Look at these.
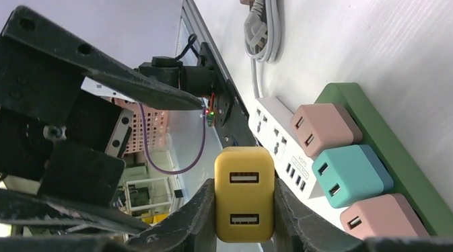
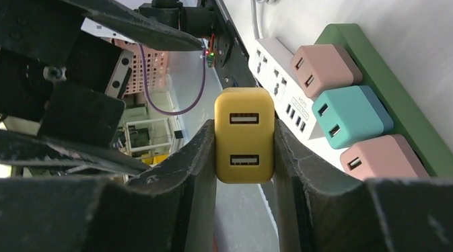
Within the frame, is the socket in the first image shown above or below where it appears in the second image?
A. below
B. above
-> A.
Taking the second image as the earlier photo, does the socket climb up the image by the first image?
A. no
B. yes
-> A.
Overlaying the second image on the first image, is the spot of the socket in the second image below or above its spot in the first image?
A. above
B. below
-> A.
